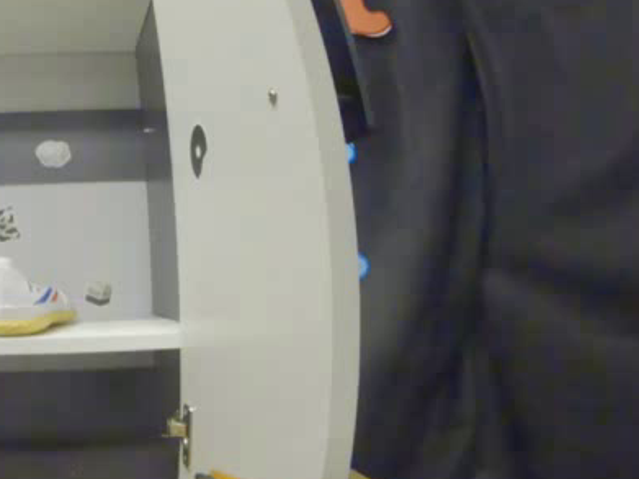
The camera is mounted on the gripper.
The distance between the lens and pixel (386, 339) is 109.2 centimetres.
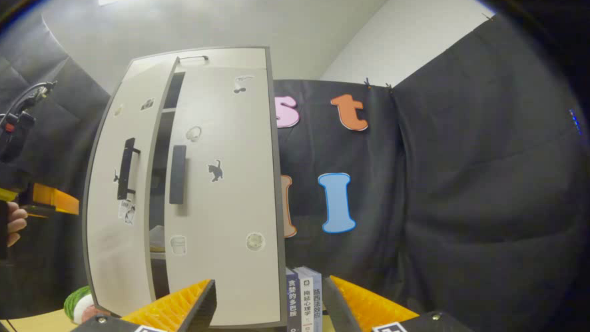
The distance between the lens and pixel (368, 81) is 135.5 centimetres.
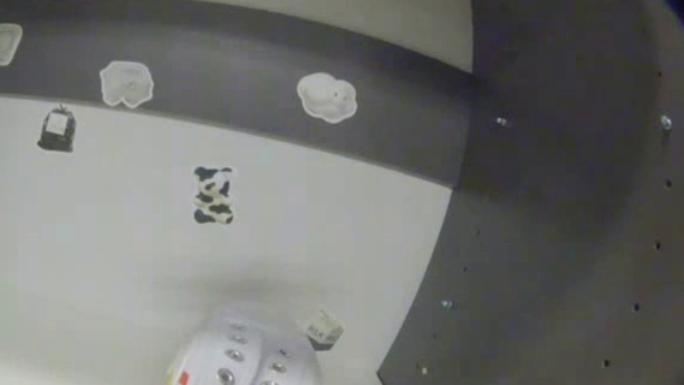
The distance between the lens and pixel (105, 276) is 28.8 centimetres.
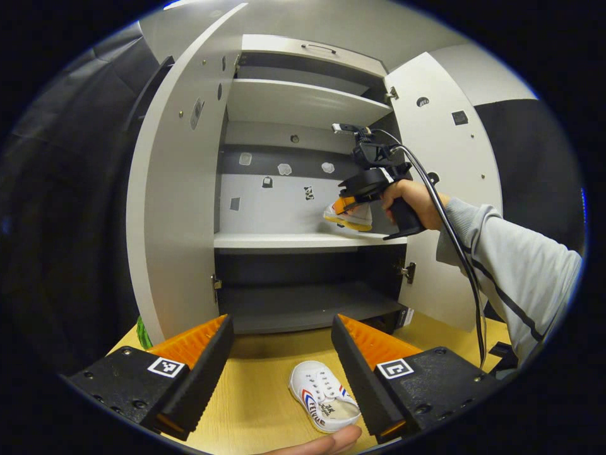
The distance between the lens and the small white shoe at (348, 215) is 44.9 centimetres.
